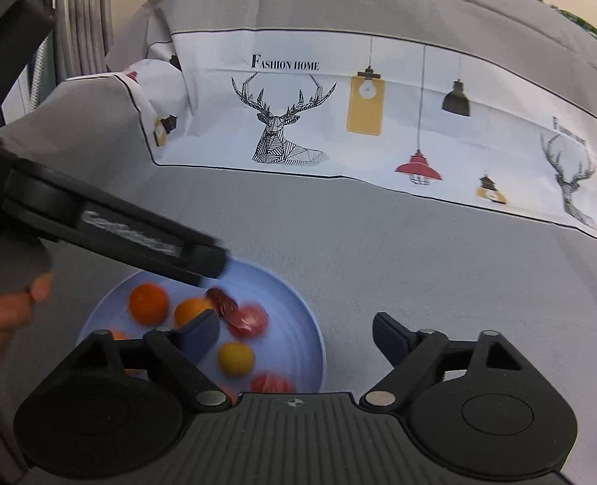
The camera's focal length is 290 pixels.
The distance between the lens and pixel (493, 105) is 38.7cm.
Measured from the camera, pixel (79, 153) is 27.2cm away.
Pixel (491, 272) is at a depth of 27.7cm.
The actual distance between pixel (147, 237) and pixel (79, 153) is close to 29.7cm.
The camera depth at pixel (504, 203) is 37.3cm.
The distance from the camera to pixel (168, 83) comes out to 42.1cm.
